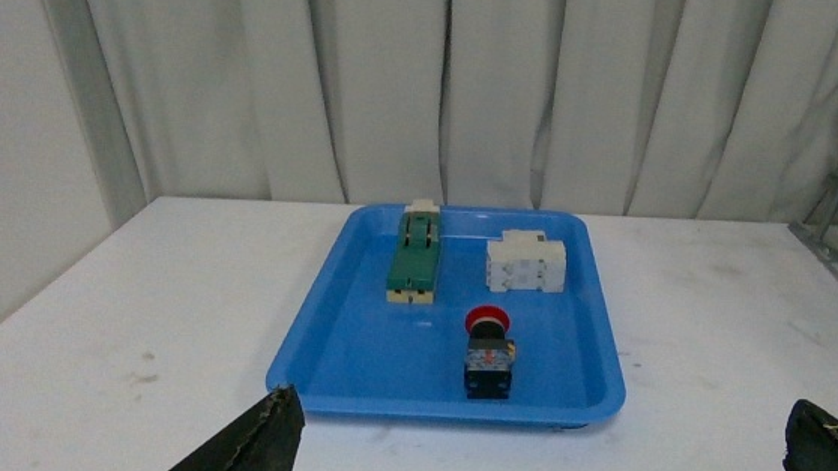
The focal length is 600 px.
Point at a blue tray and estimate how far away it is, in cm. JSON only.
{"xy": [346, 357], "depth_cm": 50.1}
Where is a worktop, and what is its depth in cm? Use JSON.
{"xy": [721, 395], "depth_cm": 47.4}
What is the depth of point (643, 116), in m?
0.671
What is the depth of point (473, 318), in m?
0.502
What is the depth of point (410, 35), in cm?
61.5
